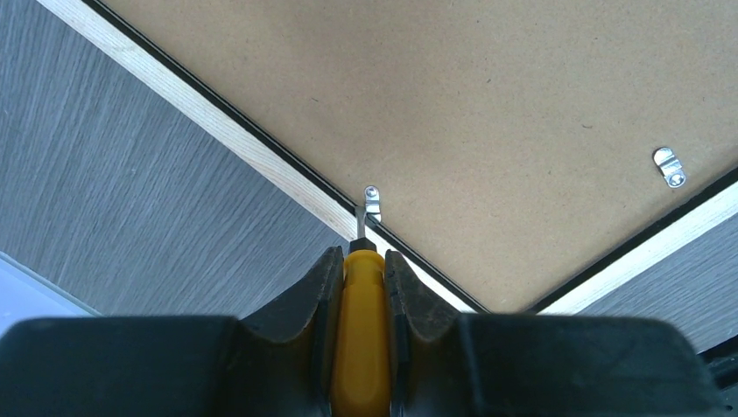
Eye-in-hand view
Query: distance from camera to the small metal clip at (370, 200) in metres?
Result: 0.214
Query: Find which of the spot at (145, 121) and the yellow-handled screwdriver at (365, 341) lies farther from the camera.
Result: spot at (145, 121)
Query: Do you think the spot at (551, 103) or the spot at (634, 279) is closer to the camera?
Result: spot at (551, 103)
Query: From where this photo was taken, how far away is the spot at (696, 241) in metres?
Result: 0.204
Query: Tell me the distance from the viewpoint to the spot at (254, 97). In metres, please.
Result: 0.201
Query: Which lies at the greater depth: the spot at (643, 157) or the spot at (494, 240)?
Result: spot at (494, 240)
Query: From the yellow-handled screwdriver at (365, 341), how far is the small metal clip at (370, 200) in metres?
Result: 0.124
